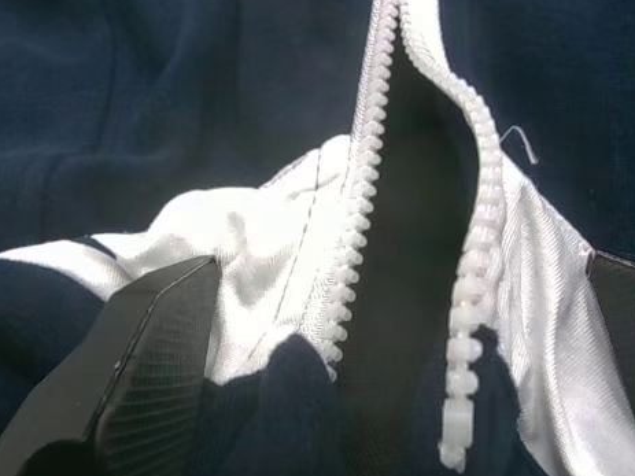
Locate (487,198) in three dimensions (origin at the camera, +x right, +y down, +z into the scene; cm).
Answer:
(2.8, -0.7, 8.8)

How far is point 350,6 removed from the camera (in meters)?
0.124

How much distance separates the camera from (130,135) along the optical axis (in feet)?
0.398

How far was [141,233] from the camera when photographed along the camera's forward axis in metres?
0.107

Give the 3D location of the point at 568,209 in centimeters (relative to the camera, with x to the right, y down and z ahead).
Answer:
(4.9, -0.6, 10.4)

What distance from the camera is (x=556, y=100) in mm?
107

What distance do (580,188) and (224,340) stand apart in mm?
74

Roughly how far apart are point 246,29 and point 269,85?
1.7 centimetres

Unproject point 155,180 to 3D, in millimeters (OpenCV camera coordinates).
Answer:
(-34, -12, 115)

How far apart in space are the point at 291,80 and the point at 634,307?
8.2 cm

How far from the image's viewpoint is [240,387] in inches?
3.44

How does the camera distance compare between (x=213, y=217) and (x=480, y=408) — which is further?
(x=213, y=217)

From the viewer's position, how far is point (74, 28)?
5.52 inches

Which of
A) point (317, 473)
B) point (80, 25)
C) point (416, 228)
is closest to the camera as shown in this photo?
point (317, 473)

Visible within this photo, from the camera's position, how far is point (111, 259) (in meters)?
0.101

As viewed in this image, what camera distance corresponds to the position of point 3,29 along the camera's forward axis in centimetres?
14.1

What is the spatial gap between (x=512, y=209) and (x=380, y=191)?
0.078 ft

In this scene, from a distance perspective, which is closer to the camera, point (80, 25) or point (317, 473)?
point (317, 473)

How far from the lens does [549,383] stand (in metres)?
0.080

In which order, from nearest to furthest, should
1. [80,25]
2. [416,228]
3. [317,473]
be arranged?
[317,473] < [416,228] < [80,25]

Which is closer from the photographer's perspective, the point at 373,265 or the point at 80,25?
the point at 373,265

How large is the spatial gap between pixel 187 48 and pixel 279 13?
0.023 metres

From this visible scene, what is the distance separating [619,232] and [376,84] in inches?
2.20
